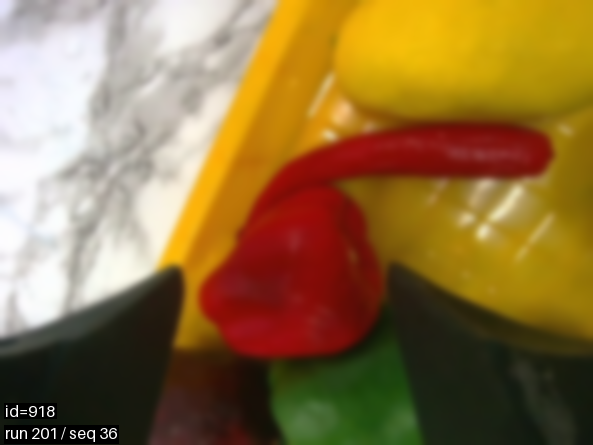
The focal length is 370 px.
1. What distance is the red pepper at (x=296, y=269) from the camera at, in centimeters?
14.3 cm
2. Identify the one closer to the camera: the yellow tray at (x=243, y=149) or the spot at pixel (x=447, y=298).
the spot at pixel (x=447, y=298)
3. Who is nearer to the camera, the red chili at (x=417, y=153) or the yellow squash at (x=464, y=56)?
the yellow squash
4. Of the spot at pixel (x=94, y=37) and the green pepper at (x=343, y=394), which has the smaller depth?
the green pepper at (x=343, y=394)
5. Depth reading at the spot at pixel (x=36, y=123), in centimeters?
23.9 cm
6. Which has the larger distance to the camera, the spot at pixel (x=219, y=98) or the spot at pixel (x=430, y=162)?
the spot at pixel (x=219, y=98)
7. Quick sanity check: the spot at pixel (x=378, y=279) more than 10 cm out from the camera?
yep
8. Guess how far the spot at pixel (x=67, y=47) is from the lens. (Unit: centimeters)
22.3 cm
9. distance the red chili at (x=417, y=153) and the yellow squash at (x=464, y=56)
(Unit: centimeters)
4.5 cm
